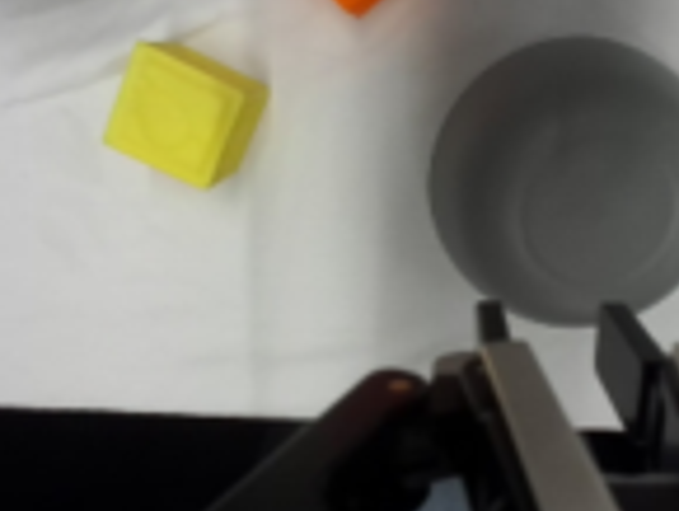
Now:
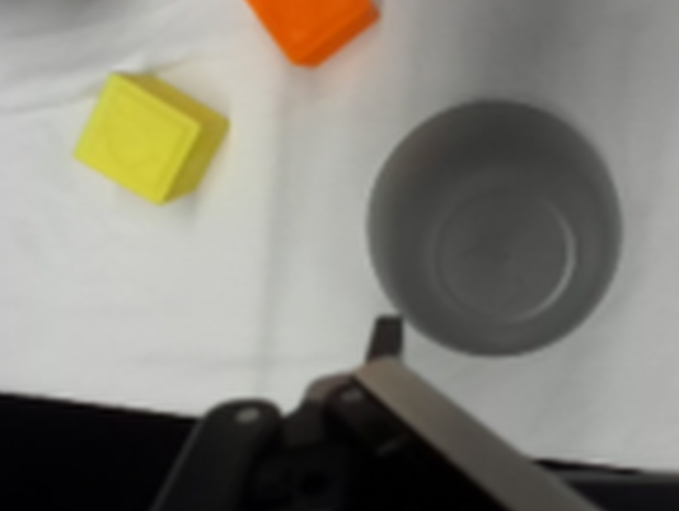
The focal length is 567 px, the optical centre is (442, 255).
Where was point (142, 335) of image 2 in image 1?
[195, 333]
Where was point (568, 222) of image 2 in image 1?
[669, 170]
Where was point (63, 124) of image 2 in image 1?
[85, 108]
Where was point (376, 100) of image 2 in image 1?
[433, 49]
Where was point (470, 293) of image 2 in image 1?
[562, 259]
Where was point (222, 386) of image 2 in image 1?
[285, 383]
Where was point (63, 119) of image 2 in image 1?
[84, 103]
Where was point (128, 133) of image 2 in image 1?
[163, 110]
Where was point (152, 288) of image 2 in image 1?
[201, 282]
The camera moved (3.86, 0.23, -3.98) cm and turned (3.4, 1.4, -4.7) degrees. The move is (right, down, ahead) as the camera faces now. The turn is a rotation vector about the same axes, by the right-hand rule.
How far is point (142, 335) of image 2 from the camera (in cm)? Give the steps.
Match in image 1: (195, 333)
Lens distortion: small
Corrected for the turn = (195, 333) rotated by (-3.4, -1.4, 4.7) degrees = (169, 347)
Shift in x = 169 - 142 = 27 px
Pixels from centre = 169 - 442 = -273 px
Depth = (focal length * move right - pixels from centre * move ahead) / shift = (567 * 3.86 - (-273) * (-3.98)) / 27 = (2188.62 - 1086.54) / 27 = 1102.08 / 27 = 40.8 cm
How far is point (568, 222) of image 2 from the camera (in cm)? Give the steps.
Match in image 1: (669, 170)
Lens distortion: small
Corrected for the turn = (669, 170) rotated by (-3.4, -1.4, 4.7) degrees = (656, 223)
Shift in x = 656 - 568 = 88 px
Pixels from centre = 656 - 442 = 214 px
Depth = (focal length * move right - pixels from centre * move ahead) / shift = (567 * 3.86 - 214 * (-3.98)) / 88 = (2188.62 - (-851.72)) / 88 = 3040.34 / 88 = 34.5 cm
